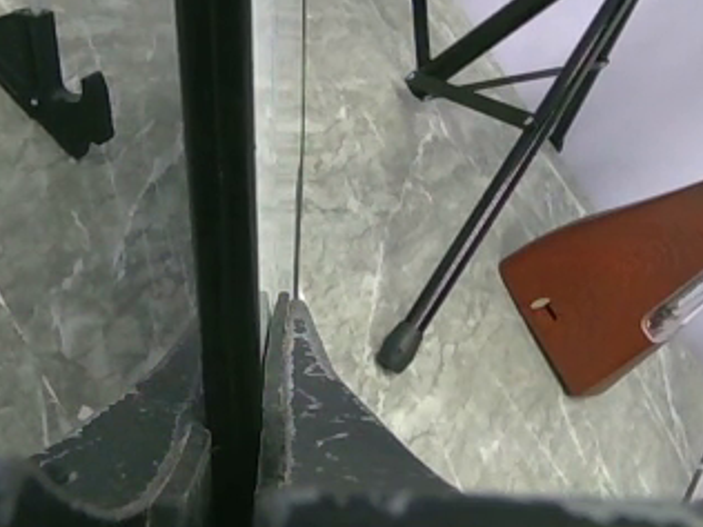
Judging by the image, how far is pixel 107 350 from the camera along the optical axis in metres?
0.355

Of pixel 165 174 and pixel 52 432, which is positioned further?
pixel 165 174

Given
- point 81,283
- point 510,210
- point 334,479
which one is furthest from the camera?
point 510,210

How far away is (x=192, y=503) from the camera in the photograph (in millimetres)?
67

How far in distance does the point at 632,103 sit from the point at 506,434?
1.344 feet

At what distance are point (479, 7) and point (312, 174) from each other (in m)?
0.425

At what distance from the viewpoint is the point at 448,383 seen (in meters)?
0.514

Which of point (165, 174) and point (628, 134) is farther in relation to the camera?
point (628, 134)

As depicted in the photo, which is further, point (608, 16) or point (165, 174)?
point (608, 16)

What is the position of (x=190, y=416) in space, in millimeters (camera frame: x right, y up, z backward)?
(-17, -16, -93)

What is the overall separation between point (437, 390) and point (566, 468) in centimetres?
11.7

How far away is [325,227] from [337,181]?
44mm

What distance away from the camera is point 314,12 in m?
0.618

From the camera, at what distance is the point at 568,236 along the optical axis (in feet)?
1.951

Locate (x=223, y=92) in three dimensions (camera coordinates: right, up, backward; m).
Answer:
(-0.010, 0.014, -0.069)

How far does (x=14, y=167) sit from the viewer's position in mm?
364

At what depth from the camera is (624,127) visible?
2.693 ft

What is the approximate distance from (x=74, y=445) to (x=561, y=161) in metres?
0.769

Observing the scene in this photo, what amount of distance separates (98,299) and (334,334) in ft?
0.460

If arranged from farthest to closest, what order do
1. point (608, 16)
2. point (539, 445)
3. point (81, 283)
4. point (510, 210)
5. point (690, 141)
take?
point (690, 141) → point (510, 210) → point (539, 445) → point (608, 16) → point (81, 283)

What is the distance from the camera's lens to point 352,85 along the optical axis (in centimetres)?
60.5

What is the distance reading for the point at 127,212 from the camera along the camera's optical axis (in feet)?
1.307

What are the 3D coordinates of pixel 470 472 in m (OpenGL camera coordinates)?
(0.064, -0.114, -0.489)
